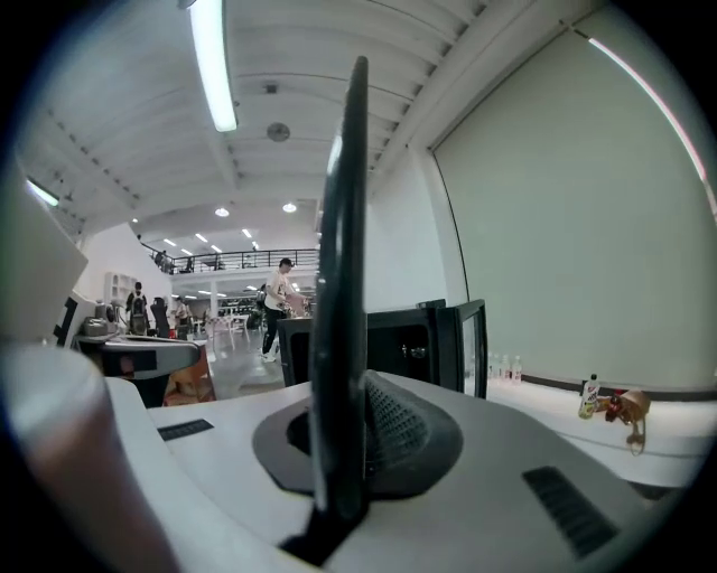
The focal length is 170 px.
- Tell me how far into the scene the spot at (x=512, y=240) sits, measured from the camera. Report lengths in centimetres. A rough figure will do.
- ~101 cm
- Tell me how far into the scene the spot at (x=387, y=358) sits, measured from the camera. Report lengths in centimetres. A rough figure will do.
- ~41 cm
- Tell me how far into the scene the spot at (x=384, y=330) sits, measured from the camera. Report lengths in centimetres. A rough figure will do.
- ~40 cm
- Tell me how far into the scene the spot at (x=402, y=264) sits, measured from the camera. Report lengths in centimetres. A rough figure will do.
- ~206 cm
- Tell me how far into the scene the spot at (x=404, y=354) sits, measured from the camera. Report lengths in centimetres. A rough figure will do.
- ~41 cm
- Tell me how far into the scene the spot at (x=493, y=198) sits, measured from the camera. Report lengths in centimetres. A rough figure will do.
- ~110 cm
